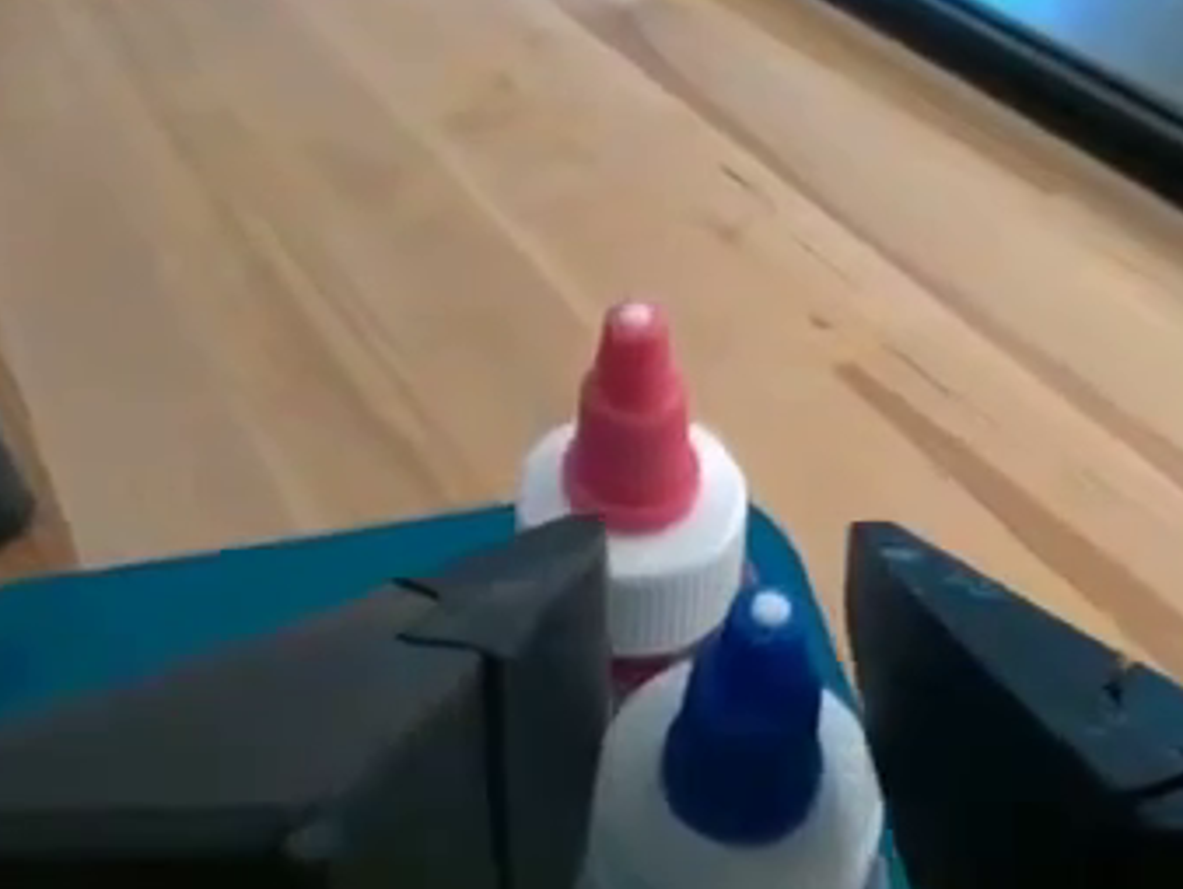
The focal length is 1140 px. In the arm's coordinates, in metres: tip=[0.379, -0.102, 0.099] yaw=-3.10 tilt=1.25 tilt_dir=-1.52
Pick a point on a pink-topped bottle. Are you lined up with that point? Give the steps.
Pink-topped bottle: pixel (631, 453)
Spot straight below the gripper: (745, 561)
Offset right in the image ≈ -0.011 m
Offset up in the image ≈ 0.005 m
Image right, in the arm's axes = (cos(yaw), sin(yaw)) = (cos(-3.10), sin(-3.10)) = (-0.999, -0.042)
Image up, in the arm's axes = (-sin(yaw), cos(yaw)) = (0.042, -0.999)
Move = offset right · image right + offset up · image up = -0.011 · (-0.999, -0.042) + 0.005 · (0.042, -0.999) = (0.011, -0.005) m
Goal = tip + move = (0.379, -0.102) + (0.011, -0.005) = (0.390, -0.107) m
Distance to move = √(0.011² + (-0.005)²) = 0.012 m
Lined up (within 0.02 m)? 0.012 < 0.02, so yes
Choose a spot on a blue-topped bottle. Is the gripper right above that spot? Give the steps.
Blue-topped bottle: pixel (743, 757)
Spot straight below the gripper: (745, 561)
Offset right in the image ≈ -0.002 m
Offset up in the image ≈ -0.024 m
Image right, in the arm's axes = (cos(yaw), sin(yaw)) = (cos(-3.10), sin(-3.10)) = (-0.999, -0.042)
Image up, in the arm's axes = (-sin(yaw), cos(yaw)) = (0.042, -0.999)
Move = offset right · image right + offset up · image up = -0.002 · (-0.999, -0.042) + (-0.024) · (0.042, -0.999) = (0.001, 0.024) m
Goal = tip + move = (0.379, -0.102) + (0.001, 0.024) = (0.380, -0.078) m
Distance to move = √(0.001² + 0.024²) = 0.024 m
Lined up (within 0.02 m)? 0.024 ≥ 0.02, so no
